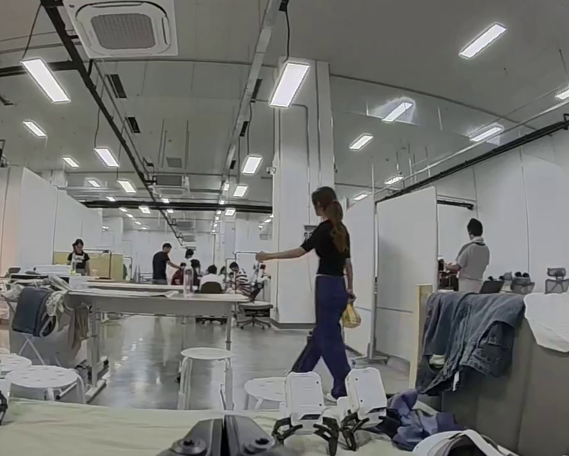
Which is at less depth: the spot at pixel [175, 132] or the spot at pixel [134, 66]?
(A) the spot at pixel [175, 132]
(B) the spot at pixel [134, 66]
(B) the spot at pixel [134, 66]
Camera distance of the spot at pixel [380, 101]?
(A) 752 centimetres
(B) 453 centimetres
(A) 752 centimetres
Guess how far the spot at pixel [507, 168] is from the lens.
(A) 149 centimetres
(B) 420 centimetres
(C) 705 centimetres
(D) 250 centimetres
(C) 705 centimetres
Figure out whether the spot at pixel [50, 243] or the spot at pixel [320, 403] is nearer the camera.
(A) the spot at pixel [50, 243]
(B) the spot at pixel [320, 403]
(B) the spot at pixel [320, 403]
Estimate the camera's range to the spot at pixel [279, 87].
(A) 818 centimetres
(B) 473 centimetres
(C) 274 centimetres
(B) 473 centimetres
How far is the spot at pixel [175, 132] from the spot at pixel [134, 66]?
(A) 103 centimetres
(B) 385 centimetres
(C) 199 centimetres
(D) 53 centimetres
(C) 199 centimetres
